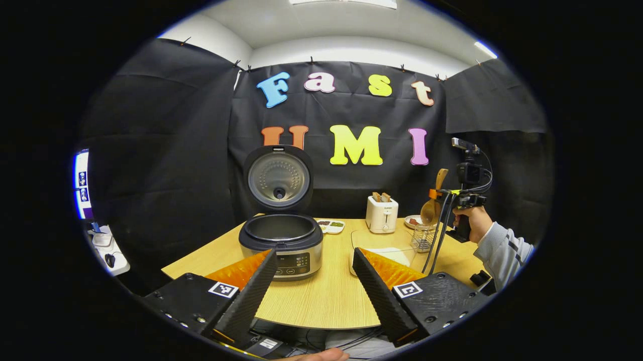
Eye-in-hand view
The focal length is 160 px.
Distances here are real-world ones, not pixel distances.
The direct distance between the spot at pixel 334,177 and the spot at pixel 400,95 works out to 0.842 m.
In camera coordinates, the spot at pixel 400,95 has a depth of 0.886 m.
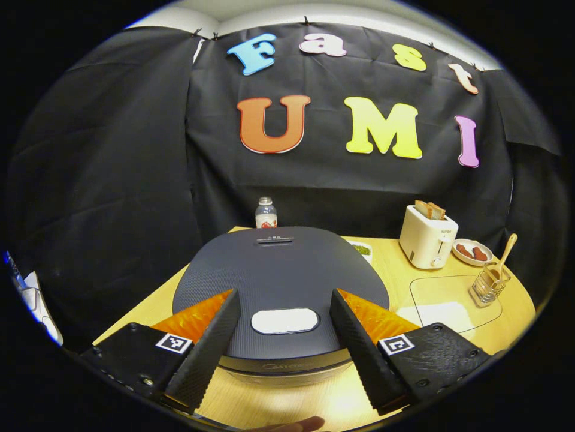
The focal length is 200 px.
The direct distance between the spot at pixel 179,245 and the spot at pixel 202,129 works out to 0.606 m.
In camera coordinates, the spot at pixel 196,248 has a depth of 0.864 m.
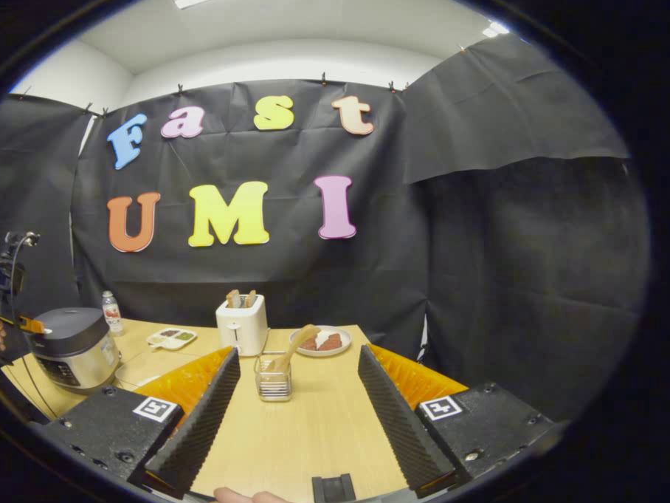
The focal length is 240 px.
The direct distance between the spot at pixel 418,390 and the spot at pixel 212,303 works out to 0.979 m.
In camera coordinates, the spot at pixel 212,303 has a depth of 0.877 m.
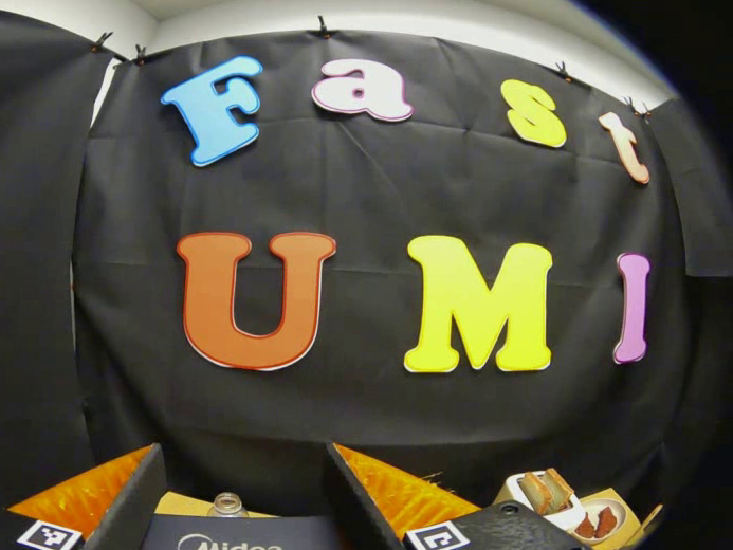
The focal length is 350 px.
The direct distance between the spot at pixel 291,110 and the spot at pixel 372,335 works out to 0.558 m.
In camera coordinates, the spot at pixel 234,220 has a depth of 0.606 m.
